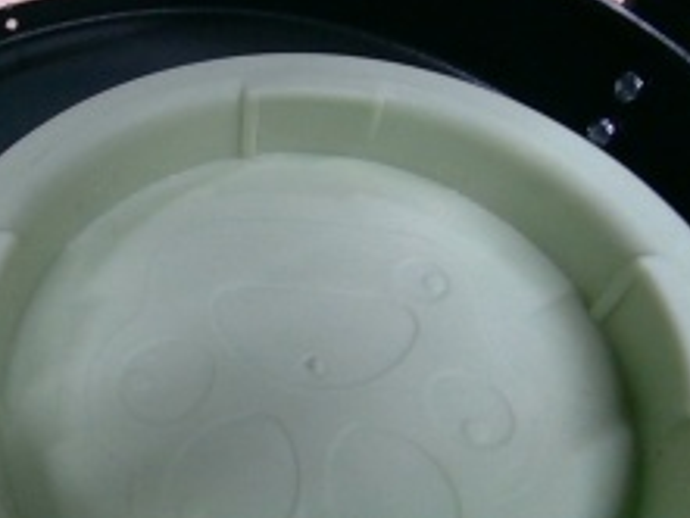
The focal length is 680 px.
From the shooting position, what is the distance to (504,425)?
0.077m

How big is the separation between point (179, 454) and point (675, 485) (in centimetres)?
4.9

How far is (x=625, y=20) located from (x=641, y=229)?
4.63 inches

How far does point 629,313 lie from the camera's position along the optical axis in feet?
0.275

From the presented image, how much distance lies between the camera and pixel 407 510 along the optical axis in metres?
0.070

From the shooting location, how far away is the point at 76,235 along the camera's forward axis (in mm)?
81

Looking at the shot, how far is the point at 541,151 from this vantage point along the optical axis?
0.090 meters

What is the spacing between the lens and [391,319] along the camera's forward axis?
0.082 meters

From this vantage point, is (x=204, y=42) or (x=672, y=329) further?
(x=204, y=42)

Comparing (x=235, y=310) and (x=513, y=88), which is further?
(x=513, y=88)

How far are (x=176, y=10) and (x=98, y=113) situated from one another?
6.46 inches

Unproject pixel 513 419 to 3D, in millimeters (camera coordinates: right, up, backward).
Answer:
(18, -18, -77)

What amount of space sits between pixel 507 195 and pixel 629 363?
2.5cm

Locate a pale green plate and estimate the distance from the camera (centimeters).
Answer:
(329, 419), 7.3 centimeters

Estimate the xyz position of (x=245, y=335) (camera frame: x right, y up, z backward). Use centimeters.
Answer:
(-1.2, -0.9, -7.7)

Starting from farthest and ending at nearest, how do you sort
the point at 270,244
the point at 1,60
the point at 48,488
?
the point at 1,60, the point at 270,244, the point at 48,488

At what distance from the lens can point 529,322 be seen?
0.280ft

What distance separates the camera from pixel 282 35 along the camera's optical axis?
23.0cm
